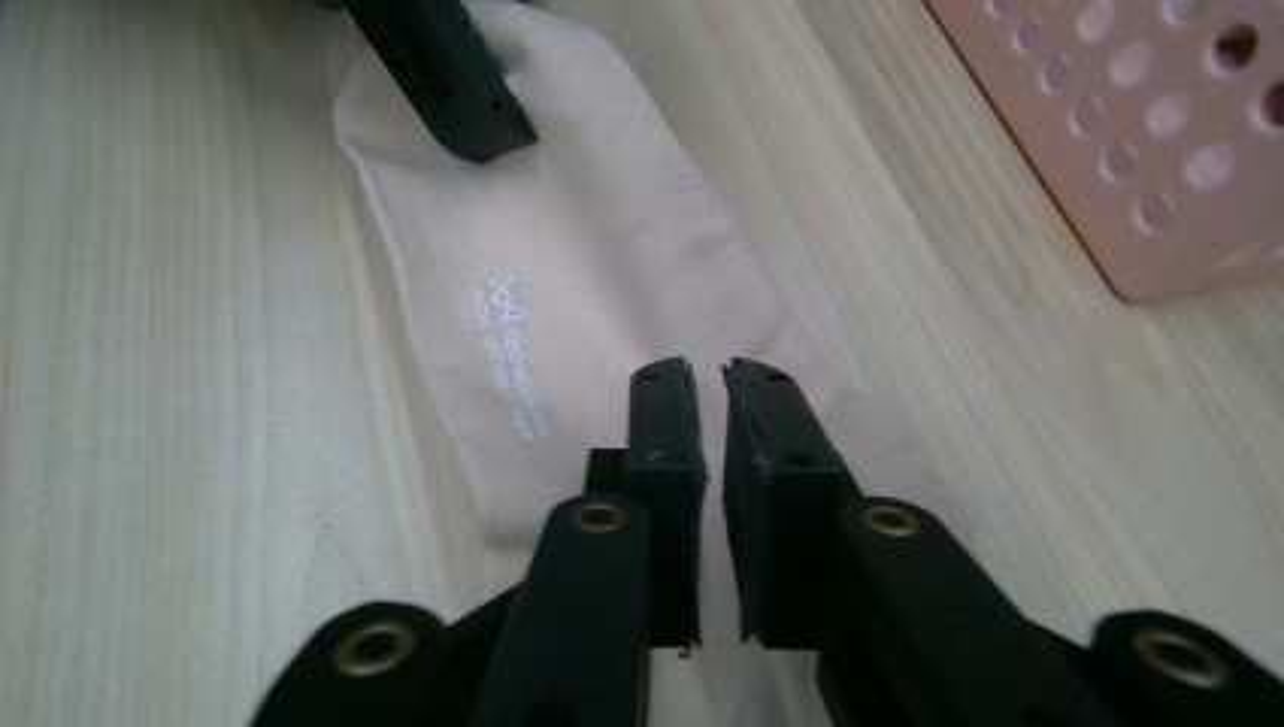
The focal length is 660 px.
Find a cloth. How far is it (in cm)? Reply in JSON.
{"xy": [576, 274], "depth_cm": 14.2}
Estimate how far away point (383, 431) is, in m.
0.136
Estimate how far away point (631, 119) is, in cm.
14.5
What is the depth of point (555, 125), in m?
0.146
